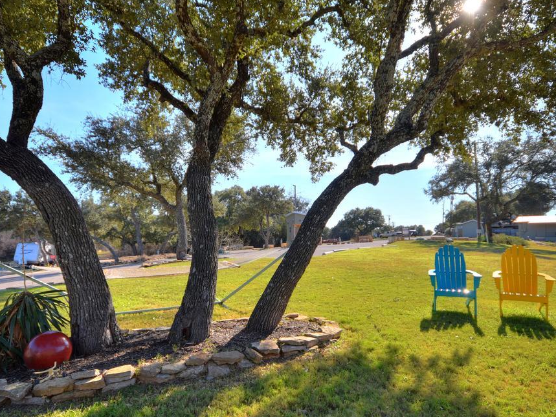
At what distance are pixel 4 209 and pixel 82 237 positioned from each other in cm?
2470

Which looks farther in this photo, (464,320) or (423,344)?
(464,320)

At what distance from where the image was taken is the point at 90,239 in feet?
11.7

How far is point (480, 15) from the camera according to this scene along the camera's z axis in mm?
4365

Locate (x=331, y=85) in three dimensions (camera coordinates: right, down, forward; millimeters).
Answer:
(1098, -2562, 6290)

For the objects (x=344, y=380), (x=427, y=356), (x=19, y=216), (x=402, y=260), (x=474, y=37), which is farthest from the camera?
(x=19, y=216)

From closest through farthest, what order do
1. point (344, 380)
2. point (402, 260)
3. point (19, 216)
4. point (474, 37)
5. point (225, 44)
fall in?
point (344, 380) < point (474, 37) < point (225, 44) < point (402, 260) < point (19, 216)

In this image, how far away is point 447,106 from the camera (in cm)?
582

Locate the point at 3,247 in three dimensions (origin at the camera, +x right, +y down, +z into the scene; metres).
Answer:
(-26.97, 3.87, 27.65)

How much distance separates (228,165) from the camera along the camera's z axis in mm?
16197

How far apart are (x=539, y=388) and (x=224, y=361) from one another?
309 cm

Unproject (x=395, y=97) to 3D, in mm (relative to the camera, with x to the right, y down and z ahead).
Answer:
(2455, -2307, 6358)

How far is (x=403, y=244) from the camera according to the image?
23.8 m

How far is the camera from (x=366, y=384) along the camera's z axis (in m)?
2.78

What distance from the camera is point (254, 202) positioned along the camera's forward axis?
33.3 metres

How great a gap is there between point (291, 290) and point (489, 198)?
104 feet

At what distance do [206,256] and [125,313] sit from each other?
271 centimetres

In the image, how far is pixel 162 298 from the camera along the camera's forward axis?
22.6 feet

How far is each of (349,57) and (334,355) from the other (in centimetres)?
562

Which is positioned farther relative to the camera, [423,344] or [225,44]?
[225,44]

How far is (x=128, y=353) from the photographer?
3.35 m

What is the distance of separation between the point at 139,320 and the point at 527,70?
8.30 metres

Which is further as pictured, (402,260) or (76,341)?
(402,260)
